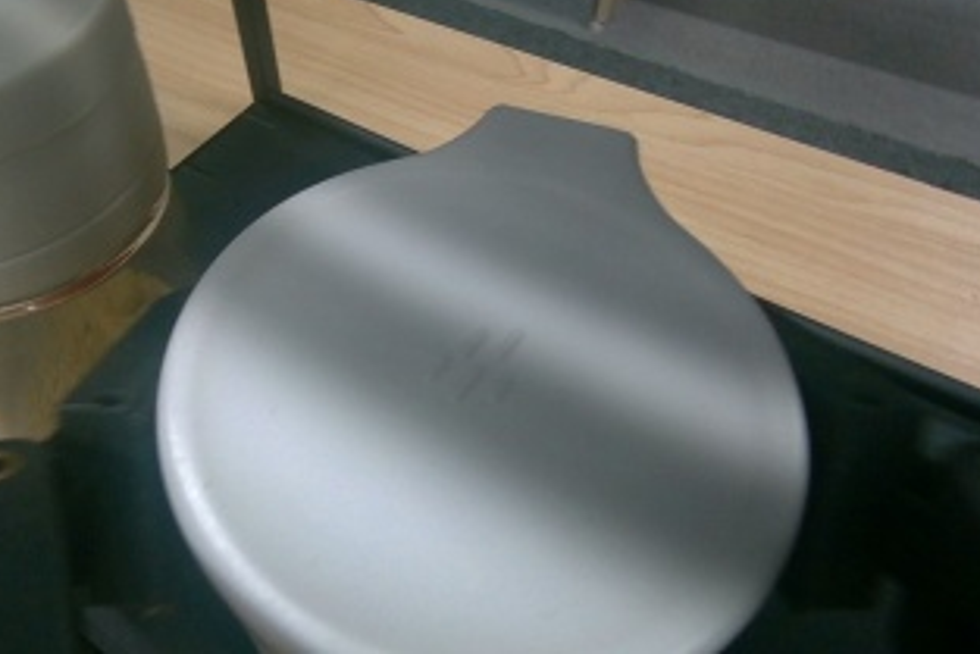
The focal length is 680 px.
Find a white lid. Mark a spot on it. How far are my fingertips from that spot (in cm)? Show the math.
Where the fingertips would meet: at (444, 319), depth: about 11.2 cm
White lid: at (480, 427), depth: about 6.7 cm
Forward = object depth - fingertip depth = 6.7 - 11.2 = -4.5 cm
Right of the fingertips: about 0.0 cm
Down from the fingertips: about 0.8 cm
Distance = sqrt(forward^2 + right^2 + down^2) = sqrt((-4.5)^2 + 0.0^2 + 0.8^2) = 4.6 cm
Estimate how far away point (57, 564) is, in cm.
5.3
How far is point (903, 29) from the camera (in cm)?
152.0
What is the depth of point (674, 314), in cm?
7.6
